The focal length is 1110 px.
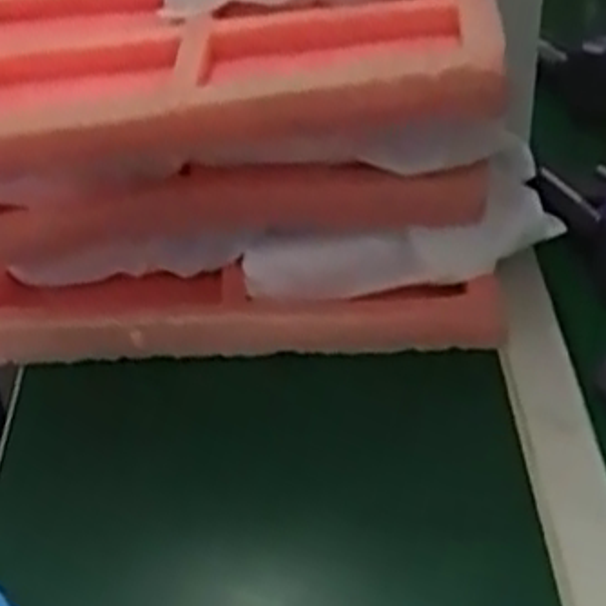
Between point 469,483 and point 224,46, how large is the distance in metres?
0.273

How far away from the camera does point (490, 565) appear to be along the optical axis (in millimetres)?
552

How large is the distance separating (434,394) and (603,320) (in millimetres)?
156

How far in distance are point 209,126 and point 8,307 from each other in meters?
0.201

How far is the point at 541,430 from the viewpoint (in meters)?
0.640

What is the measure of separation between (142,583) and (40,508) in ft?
0.248

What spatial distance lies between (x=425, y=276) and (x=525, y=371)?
0.083m

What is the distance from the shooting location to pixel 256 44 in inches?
24.21

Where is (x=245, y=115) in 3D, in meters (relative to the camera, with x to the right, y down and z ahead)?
(-0.028, -0.093, 0.558)

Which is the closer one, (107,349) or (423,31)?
(423,31)

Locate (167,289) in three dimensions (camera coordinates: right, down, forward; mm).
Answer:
(-84, -8, 697)

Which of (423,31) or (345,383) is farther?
(345,383)

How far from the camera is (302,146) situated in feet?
1.955

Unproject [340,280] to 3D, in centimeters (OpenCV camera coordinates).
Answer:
(2.3, -1.4, 67.5)

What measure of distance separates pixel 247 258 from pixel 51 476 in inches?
6.91

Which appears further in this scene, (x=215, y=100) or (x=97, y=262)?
(x=97, y=262)

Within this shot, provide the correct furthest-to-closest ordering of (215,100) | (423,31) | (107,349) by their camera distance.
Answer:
1. (107,349)
2. (423,31)
3. (215,100)

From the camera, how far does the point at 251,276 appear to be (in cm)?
68.5

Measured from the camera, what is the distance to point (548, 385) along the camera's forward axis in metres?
0.641

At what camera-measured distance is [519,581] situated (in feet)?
1.759

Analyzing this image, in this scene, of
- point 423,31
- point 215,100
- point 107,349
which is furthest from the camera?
point 107,349

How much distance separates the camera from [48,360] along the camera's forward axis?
66.6 cm

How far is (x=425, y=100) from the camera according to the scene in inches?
21.86
